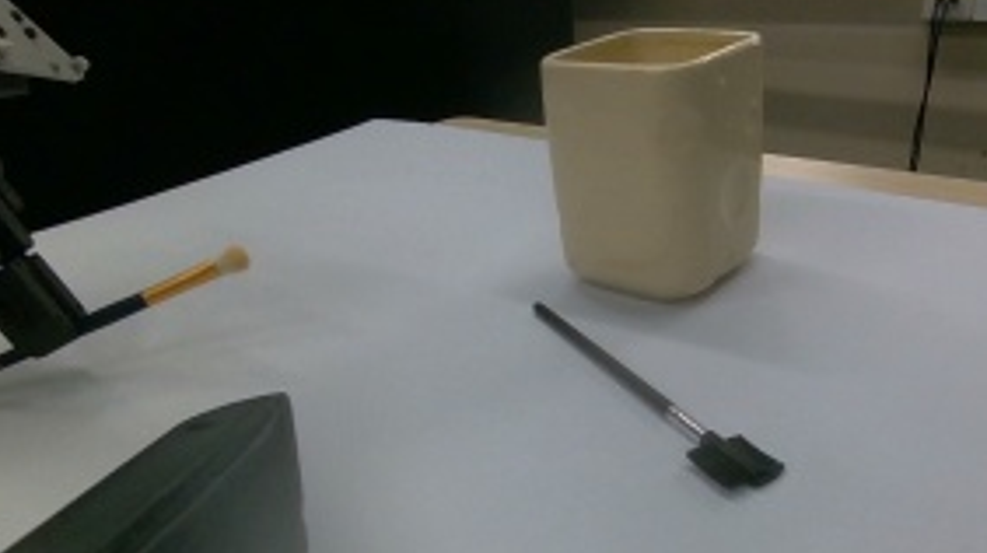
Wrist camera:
Quick check: how far is the flat brush at pixel column 652, row 404 from the cup at pixel column 656, row 159?
(1) 0.049 m
(2) 0.105 m
2
To pick up the cup, how wide is it across?
(1) 0.023 m
(2) 0.038 m
(3) 0.061 m
(4) 0.099 m
4
How far away from the viewer does the cup sit?
(1) 0.984 m
(2) 0.321 m
(3) 0.466 m
(4) 0.677 m
2
